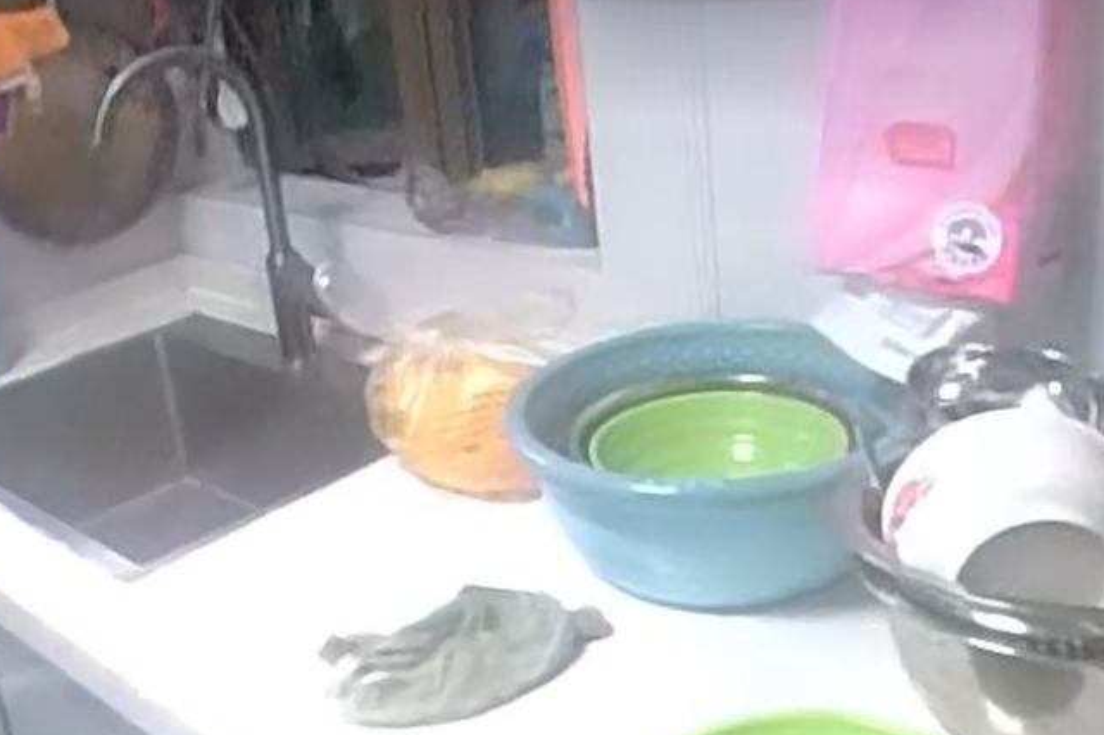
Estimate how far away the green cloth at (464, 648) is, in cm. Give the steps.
Opposite edges: (338, 710), (601, 612)
True size ≈ 20.0 cm
Size in pixels = √((601 - 338)² + (710 - 612)²) = 281 px
Focal length ≈ 1370 px
Distance from the camera = focal length × true size / size in pixels = 1370 × 20.0 / 281 = 97.5 cm
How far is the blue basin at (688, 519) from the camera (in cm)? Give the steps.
Opposite edges: (510, 438), (914, 438)
True size ≈ 31.6 cm
Size in pixels = 914 - 510 = 404 px
Distance from the camera = focal length × true size / size in pixels = 1370 × 31.6 / 404 = 107.2 cm
